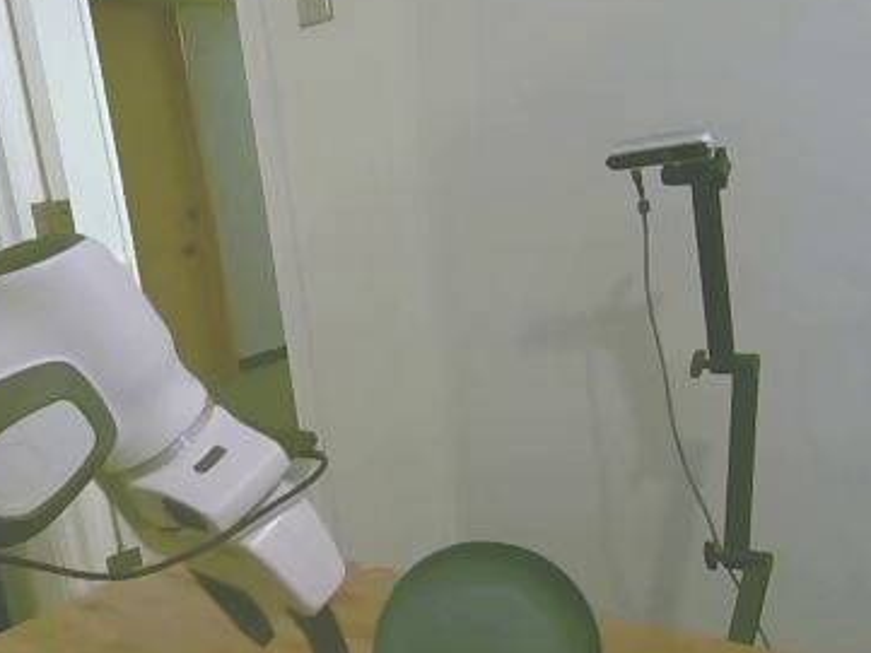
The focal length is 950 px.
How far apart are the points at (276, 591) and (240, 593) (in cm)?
12.7
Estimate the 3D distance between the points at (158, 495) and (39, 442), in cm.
8.7
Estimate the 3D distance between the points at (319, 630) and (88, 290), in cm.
27.1
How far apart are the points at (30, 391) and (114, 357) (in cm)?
5.5
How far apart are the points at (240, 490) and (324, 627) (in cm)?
14.6
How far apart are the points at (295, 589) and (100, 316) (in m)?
0.192
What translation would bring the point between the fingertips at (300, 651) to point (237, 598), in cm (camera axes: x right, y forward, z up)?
-4.7, 0.5, 3.8
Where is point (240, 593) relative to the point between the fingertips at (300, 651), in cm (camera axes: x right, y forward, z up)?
-4.5, 0.6, 4.2
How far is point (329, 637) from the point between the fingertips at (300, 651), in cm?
6.5
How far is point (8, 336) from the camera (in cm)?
49.8
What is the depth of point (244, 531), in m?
0.548
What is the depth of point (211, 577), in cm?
68.9
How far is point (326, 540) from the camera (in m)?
0.573
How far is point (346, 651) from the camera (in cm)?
66.5
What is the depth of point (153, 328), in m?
0.546
